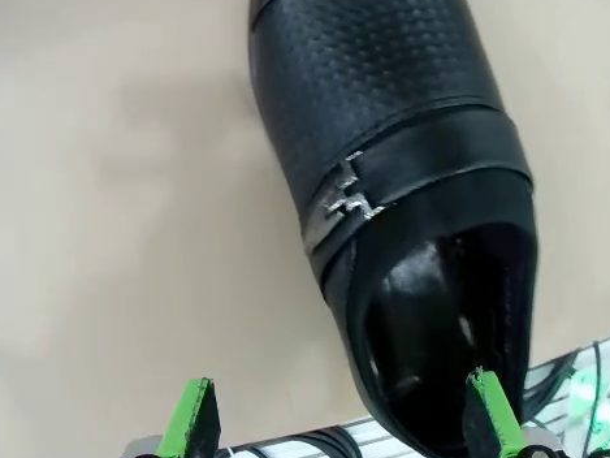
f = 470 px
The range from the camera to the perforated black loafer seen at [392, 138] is 14.4 centimetres.
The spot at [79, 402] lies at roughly 23.6 centimetres from the camera.
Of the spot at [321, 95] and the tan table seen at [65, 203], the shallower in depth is the spot at [321, 95].
